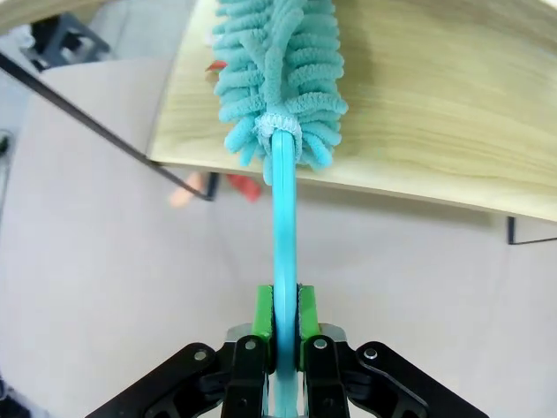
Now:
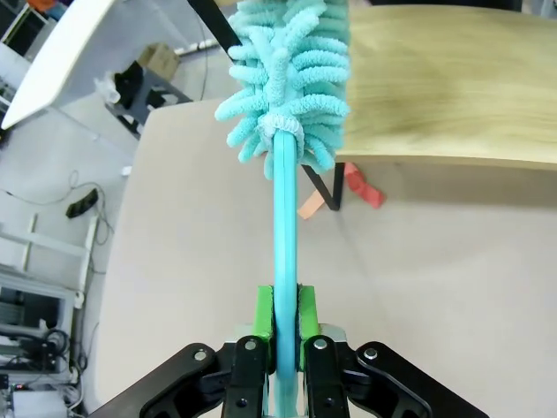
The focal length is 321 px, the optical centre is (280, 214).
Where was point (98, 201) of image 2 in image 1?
[9, 150]
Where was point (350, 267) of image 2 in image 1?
[220, 263]
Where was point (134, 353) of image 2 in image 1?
[25, 333]
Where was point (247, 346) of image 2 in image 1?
on the gripper
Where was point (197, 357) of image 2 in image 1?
on the gripper
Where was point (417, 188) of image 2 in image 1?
[299, 184]
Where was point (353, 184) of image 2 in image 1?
hidden
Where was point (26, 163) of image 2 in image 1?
out of view
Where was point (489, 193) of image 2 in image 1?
[381, 198]
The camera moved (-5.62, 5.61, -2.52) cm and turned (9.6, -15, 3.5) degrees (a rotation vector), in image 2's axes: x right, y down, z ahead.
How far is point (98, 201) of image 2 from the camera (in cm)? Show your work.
Match in image 1: (9, 150)
Lens distortion: too large to triangulate
Estimated depth ≈ 188.3 cm
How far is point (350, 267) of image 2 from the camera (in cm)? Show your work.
Match in image 1: (220, 263)
Lens distortion: small
With the camera's turn undone = (220, 263) rotated by (-9.6, 15, -3.5) degrees = (309, 320)
Parallax in y = 320 − 267 = 53 px
Pixels from centre = 320 − 214 = 106 px
Depth = (focal length × move down − pixels from centre × move ahead) / parallax = (321 × 5.61 − 106 × (-2.52)) / 53 = (1800.81 − (-267.12)) / 53 = 2067.93 / 53 = 39.0 cm
